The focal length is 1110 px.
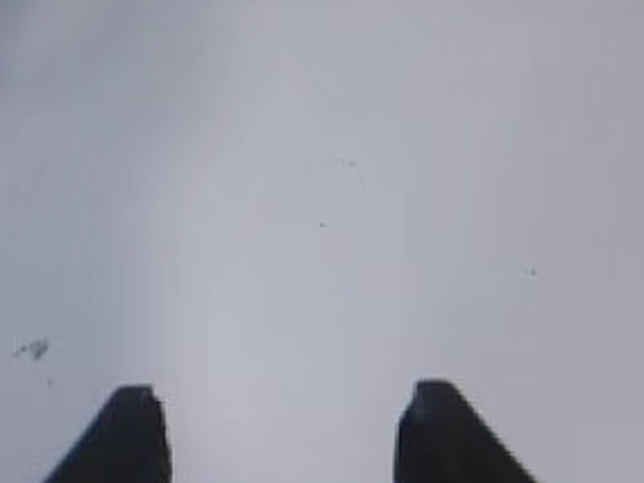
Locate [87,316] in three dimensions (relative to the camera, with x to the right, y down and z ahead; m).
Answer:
(-0.060, 0.019, 0.283)

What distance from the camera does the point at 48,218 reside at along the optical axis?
27.7 centimetres

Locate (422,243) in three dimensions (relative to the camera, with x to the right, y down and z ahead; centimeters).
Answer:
(2.6, 0.1, 28.9)

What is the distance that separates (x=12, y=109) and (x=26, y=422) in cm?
8.1

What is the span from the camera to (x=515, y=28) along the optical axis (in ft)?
0.917

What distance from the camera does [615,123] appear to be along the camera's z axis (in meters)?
0.287

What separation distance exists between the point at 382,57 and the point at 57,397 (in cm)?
12.0

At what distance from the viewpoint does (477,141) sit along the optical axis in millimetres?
284

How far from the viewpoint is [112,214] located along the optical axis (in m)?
0.278

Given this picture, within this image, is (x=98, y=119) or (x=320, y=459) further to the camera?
(x=320, y=459)

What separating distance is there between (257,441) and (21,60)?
0.377 ft

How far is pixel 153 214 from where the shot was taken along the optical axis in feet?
0.916

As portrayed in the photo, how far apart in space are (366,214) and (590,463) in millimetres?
93

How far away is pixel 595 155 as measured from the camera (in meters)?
0.289

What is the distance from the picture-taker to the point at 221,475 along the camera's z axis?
0.296 metres

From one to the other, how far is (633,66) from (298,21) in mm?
87

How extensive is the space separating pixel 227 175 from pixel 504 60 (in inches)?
2.99

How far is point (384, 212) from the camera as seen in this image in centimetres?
28.6

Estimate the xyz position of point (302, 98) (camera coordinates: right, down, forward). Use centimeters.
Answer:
(-0.5, -3.6, 27.7)
